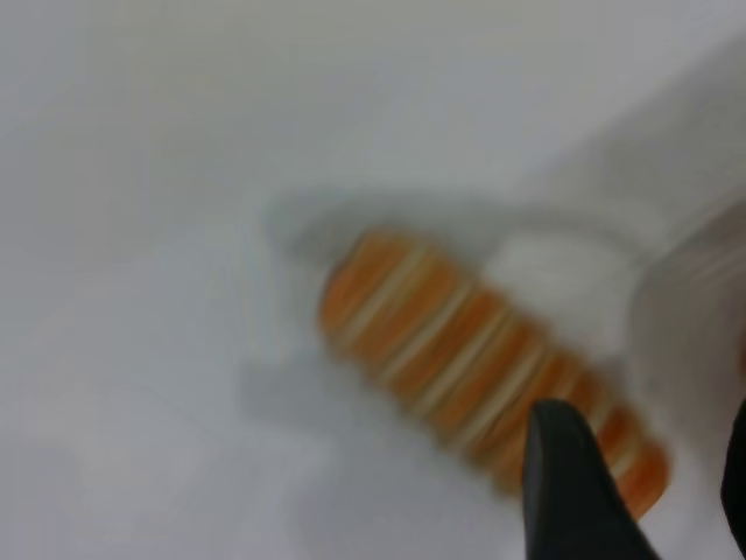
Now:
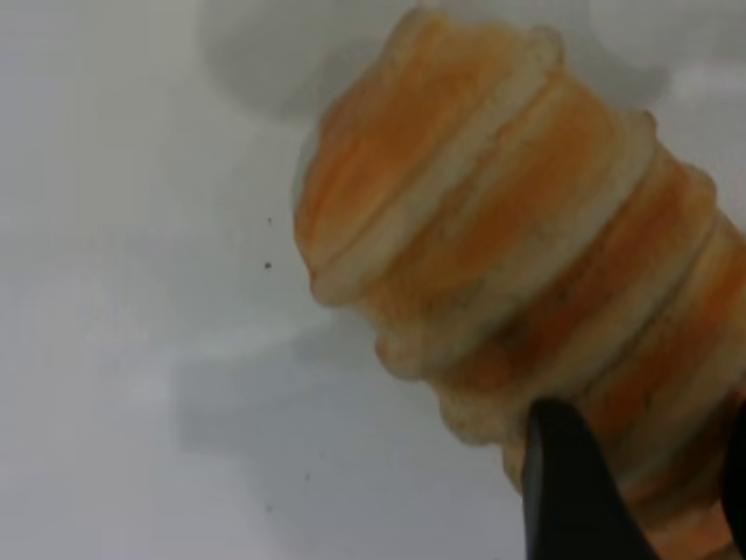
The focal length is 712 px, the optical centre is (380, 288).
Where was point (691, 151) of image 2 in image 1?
[528, 289]
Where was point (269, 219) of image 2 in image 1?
[306, 335]
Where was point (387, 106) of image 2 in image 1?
[361, 274]
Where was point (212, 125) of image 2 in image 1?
[277, 287]
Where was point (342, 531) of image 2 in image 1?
[352, 522]
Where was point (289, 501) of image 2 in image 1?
[320, 503]
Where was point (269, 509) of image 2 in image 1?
[308, 509]
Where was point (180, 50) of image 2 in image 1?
[261, 251]
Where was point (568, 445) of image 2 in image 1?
on the gripper
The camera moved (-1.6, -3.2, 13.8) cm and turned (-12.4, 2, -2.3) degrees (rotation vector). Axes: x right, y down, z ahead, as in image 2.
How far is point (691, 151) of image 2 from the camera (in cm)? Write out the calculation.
Match in image 1: (528, 289)
Lens distortion: small
Corrected for the turn = (528, 289) rotated by (12.4, -2, 2.3) degrees = (508, 139)
Disparity in x = 508 - 691 = -183 px
Pixels from centre = 508 - 380 = 128 px
Depth = (focal length * move right - pixels from centre * move ahead) / disparity = (712 * (-1.6) - 128 * 13.8) / (-183) = (-1139.2 - 1766.4) / (-183) = -2905.6 / (-183) = 15.9 cm
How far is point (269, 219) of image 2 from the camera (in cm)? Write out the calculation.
Match in image 1: (306, 335)
Lens distortion: small
Corrected for the turn = (306, 335) rotated by (12.4, -2, 2.3) degrees = (281, 176)
Disparity in y = 176 - 219 = -43 px
Pixels from centre = 176 - 288 = -112 px
Depth = (focal length * move down - pixels from centre * move ahead) / disparity = (712 * (-3.2) - (-112) * 13.8) / (-43) = (-2278.4 - (-1545.6)) / (-43) = -732.8 / (-43) = 17.0 cm
